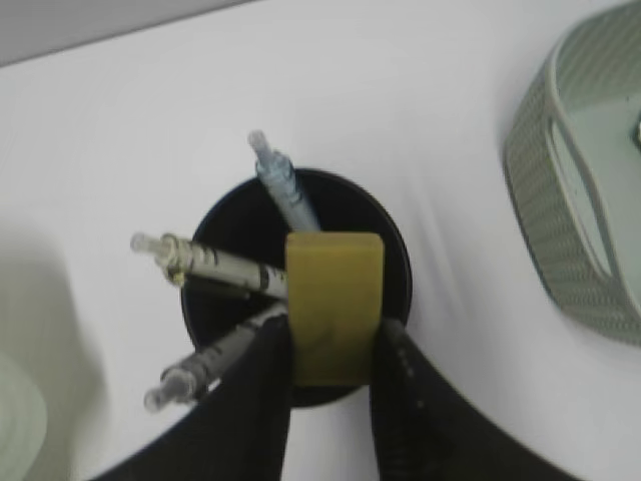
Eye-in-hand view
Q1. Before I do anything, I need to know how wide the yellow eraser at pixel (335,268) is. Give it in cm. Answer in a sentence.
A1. The true width of the yellow eraser at pixel (335,268) is 2.1cm.

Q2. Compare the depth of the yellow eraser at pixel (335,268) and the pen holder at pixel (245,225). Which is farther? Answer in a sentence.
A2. From the camera's viewpoint, the farther of the yellow eraser at pixel (335,268) and the pen holder at pixel (245,225) is the pen holder.

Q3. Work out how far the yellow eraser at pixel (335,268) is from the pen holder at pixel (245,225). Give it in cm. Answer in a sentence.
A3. The estimated distance from the pen holder at pixel (245,225) to the yellow eraser at pixel (335,268) is 9.4cm.

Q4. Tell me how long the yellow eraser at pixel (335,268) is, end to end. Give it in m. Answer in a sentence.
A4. Along its longest axis, the yellow eraser at pixel (335,268) measures 0.036m.

